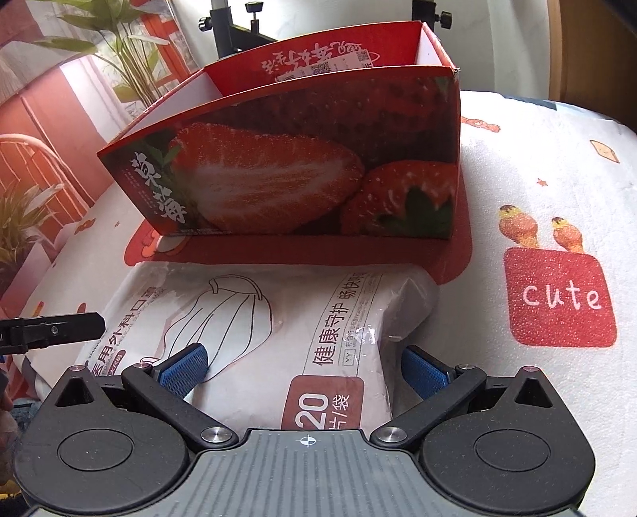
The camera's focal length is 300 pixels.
distant one of the open red strawberry box near x=303, y=159, pixel x=358, y=30 ... Pixel x=358, y=30
distance camera to pixel x=461, y=173 ... 23.4cm
range the open red strawberry box near x=303, y=159 to pixel x=358, y=30 ... 22.4cm
lens-to-pixel x=490, y=131 distance ... 26.2cm
viewer distance to pixel x=464, y=212 ... 20.8cm
pixel x=460, y=215 z-depth ... 20.8cm
